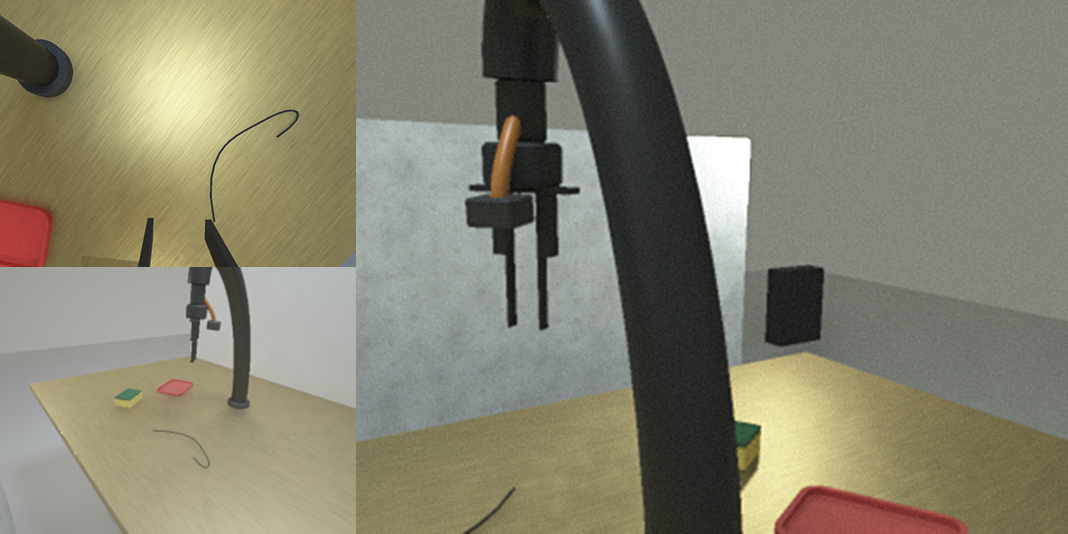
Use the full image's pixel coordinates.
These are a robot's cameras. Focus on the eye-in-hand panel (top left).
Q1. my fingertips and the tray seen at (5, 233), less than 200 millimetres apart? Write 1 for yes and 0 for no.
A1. 0

